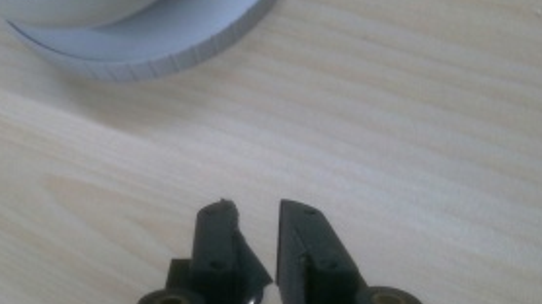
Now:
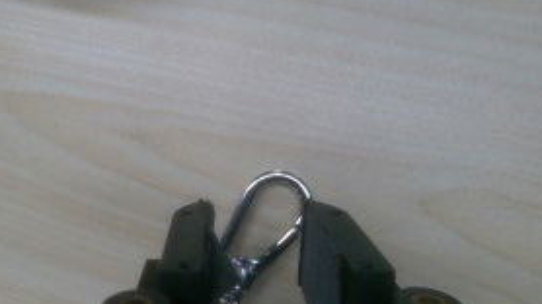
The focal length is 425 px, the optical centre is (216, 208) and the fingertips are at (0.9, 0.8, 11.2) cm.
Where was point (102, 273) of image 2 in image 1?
out of view
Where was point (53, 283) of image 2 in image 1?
out of view
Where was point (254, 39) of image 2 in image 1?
[236, 170]
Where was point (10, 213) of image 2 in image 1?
[34, 266]
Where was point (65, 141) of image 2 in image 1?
[88, 218]
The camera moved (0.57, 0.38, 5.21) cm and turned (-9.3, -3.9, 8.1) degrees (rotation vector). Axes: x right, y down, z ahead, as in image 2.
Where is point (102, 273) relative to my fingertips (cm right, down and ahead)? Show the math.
Match in image 1: out of view, so can't triangulate
Depth ≈ 14.8 cm
Right of the camera = (x - centre x) * depth / focal length = (102 - 216) * 14.8 / 425 = -4.0 cm
Down from the camera = (y - centre y) * depth / focal length = (273 - 208) * 14.8 / 425 = 2.3 cm
Offset = (right, down, depth) - fingertips = (-4.0, 2.3, 14.8) - (0.9, 0.8, 11.2) = (-4.9, 1.5, 3.6) cm
Between the fingers? no
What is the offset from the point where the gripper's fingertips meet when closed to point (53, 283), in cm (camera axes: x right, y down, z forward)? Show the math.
Match in image 1: out of view, so can't triangulate
Depth ≈ 15.1 cm
Right of the camera = (x - centre x) * depth / focal length = (53 - 216) * 15.1 / 425 = -5.8 cm
Down from the camera = (y - centre y) * depth / focal length = (283 - 208) * 15.1 / 425 = 2.7 cm
Offset = (right, down, depth) - fingertips = (-5.8, 2.7, 15.1) - (0.9, 0.8, 11.2) = (-6.7, 1.9, 3.9) cm
Between the fingers? no
